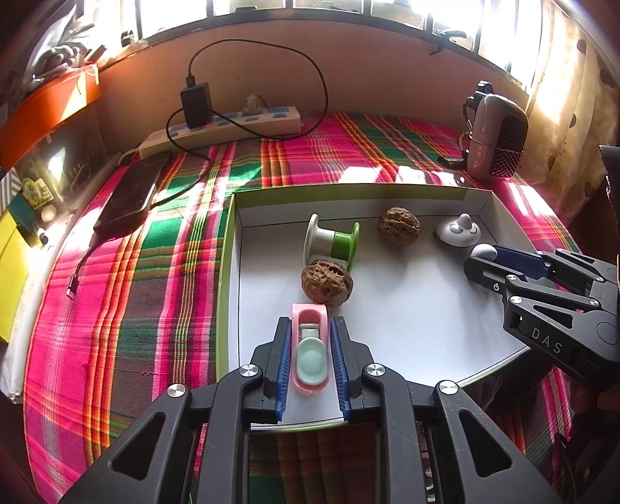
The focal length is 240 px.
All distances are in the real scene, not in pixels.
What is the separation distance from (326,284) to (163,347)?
0.109m

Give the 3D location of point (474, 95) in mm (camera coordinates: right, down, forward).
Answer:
(227, -231, 208)

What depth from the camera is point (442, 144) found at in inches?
13.45

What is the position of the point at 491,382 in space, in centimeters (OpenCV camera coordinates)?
(10.4, 6.9, 9.5)

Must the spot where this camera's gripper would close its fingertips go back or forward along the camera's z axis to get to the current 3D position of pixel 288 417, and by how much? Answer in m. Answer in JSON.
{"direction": "back", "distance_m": 0.028}

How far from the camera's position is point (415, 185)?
171 mm

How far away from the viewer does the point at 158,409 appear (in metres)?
0.051

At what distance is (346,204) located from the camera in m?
0.178

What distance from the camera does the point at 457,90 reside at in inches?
13.84

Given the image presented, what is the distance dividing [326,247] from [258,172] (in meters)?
0.142

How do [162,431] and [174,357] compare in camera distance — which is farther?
[174,357]

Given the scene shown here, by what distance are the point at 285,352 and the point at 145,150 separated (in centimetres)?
36.1

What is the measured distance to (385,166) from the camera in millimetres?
252

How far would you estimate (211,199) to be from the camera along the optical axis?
20.9 cm

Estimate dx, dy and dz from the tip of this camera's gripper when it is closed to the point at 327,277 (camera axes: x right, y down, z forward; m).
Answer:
(0.010, -0.027, -0.003)

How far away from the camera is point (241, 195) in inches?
6.26

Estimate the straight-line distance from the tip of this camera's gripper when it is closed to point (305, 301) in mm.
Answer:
19

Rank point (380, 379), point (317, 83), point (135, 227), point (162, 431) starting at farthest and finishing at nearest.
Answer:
point (317, 83)
point (135, 227)
point (380, 379)
point (162, 431)

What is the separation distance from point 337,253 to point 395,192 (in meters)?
0.078

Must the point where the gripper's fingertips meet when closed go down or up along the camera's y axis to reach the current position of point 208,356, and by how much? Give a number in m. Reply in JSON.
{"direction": "down", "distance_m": 0.019}

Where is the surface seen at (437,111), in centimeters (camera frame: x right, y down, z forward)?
(28.7, -34.1, 40.0)

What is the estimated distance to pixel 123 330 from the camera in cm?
12.5

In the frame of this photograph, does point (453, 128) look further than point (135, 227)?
Yes

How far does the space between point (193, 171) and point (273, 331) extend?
22.5cm

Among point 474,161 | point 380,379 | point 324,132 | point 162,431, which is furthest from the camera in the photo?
point 324,132

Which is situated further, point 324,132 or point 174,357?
point 324,132
